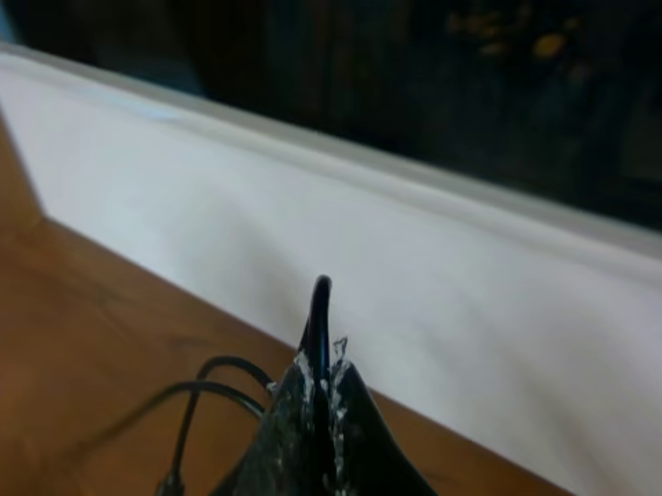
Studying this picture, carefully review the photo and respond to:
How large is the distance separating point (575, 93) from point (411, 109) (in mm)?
159

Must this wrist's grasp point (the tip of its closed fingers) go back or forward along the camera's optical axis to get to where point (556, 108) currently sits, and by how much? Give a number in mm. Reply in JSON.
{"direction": "forward", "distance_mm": 334}

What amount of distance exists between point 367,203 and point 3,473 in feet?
1.978

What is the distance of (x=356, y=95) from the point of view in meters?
0.519

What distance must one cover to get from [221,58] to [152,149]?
189mm

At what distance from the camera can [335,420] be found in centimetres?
6.9

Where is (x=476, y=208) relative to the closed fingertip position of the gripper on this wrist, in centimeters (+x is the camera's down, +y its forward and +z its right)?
(-7.4, 36.6, 15.1)

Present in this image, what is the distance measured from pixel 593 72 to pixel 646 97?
0.047 metres

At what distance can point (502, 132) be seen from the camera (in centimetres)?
46.5

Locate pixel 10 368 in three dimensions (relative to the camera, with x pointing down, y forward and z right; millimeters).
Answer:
(197, 704, -524)

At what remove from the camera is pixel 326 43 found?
19.81 inches

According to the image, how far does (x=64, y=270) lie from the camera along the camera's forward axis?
880 millimetres

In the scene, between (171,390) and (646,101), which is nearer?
(646,101)

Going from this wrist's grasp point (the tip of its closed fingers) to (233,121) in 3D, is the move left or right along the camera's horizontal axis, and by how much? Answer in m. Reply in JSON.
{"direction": "left", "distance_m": 0.125}

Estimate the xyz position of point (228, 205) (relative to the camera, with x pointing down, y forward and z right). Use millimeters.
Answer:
(-62, 651, -151)

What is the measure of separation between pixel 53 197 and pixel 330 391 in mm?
1069

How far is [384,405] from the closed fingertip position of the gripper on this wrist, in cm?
64.1

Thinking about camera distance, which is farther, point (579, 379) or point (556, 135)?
point (579, 379)

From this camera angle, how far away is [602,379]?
0.488m

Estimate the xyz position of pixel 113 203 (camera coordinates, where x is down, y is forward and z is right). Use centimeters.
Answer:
(-8.4, 82.0, -40.8)

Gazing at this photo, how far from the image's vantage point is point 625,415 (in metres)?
0.498

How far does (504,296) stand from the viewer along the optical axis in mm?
494

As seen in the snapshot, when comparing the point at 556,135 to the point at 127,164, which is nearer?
the point at 556,135

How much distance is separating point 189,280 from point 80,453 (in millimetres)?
328

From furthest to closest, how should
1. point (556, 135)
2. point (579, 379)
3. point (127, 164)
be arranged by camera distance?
point (127, 164), point (579, 379), point (556, 135)

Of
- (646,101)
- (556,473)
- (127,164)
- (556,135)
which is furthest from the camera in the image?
(127,164)

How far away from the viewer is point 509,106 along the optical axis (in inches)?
17.68
